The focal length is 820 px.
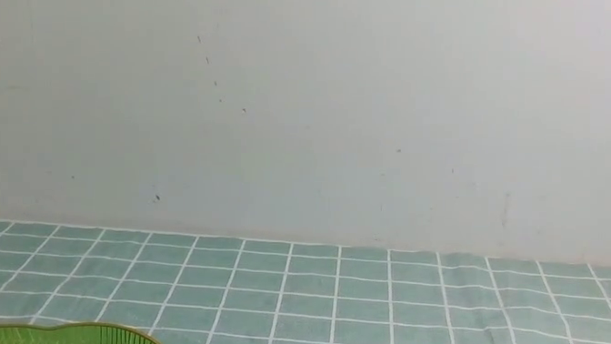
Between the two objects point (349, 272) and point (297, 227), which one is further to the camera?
point (297, 227)

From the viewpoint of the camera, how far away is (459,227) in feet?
2.672

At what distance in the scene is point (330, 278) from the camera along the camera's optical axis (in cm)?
75.3

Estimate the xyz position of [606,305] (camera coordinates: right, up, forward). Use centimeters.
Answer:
(26.4, -11.7, 72.9)

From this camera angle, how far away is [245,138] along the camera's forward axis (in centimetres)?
80.2

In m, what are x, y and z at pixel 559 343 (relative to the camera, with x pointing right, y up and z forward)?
(0.203, -0.138, 0.661)

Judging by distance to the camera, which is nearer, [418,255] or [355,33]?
[355,33]

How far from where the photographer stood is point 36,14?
778 mm

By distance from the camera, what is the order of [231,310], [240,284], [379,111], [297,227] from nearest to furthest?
1. [231,310]
2. [240,284]
3. [379,111]
4. [297,227]

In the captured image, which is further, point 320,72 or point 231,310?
point 320,72

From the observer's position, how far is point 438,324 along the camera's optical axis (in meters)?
0.682

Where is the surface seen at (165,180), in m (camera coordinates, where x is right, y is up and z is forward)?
(-0.140, -0.009, 0.826)

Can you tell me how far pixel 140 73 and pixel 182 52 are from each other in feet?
0.154

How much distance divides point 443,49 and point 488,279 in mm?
214

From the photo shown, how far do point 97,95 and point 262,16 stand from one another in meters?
0.179

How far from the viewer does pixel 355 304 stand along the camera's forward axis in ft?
2.323

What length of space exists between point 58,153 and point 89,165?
3.3 centimetres

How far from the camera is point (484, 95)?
764 millimetres

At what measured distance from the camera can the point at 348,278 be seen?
2.477ft

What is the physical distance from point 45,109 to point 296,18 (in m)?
0.265

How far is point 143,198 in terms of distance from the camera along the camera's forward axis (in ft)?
2.739

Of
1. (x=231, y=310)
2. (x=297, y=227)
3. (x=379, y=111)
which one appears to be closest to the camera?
(x=231, y=310)

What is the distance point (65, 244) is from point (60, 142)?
0.104 metres
